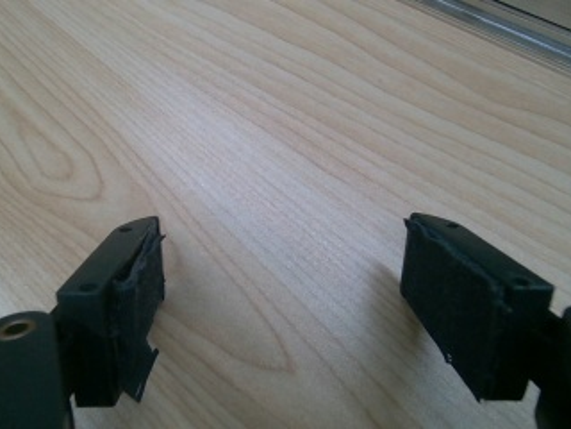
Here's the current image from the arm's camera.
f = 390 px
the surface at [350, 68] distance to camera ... 15.5 cm
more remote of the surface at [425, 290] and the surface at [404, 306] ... The surface at [404, 306]
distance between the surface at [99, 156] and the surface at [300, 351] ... 8.9 cm
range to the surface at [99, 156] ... 12.5 cm
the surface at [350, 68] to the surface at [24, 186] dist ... 12.5 cm
